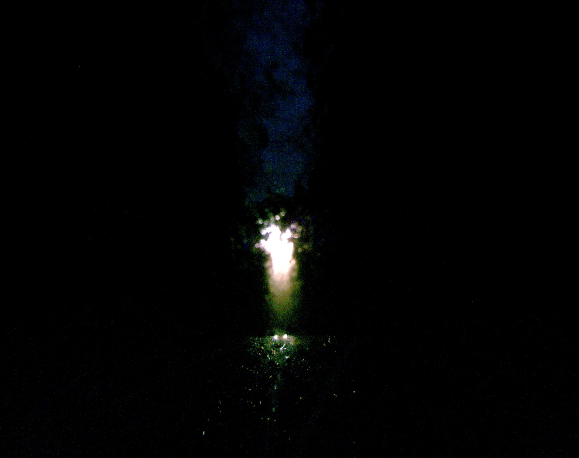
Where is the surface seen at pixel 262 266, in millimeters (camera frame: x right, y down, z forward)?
(-1310, 1629, 9585)

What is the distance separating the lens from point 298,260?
10.9 meters

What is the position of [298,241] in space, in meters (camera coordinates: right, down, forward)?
(0.97, 1.31, 26.31)

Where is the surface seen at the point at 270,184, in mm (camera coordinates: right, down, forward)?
(-1779, -4097, 17883)

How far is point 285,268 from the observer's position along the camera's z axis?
8735 mm

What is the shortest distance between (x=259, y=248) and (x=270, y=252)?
280cm

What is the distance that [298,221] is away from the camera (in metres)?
74.7

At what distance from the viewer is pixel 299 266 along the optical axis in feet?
29.9

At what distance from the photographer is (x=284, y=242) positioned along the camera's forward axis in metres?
26.9

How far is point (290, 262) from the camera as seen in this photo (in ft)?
33.6

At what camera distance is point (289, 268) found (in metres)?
8.74

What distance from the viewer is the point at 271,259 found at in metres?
11.6

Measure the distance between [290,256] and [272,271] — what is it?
12.4 ft

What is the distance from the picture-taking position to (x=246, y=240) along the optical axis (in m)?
16.8
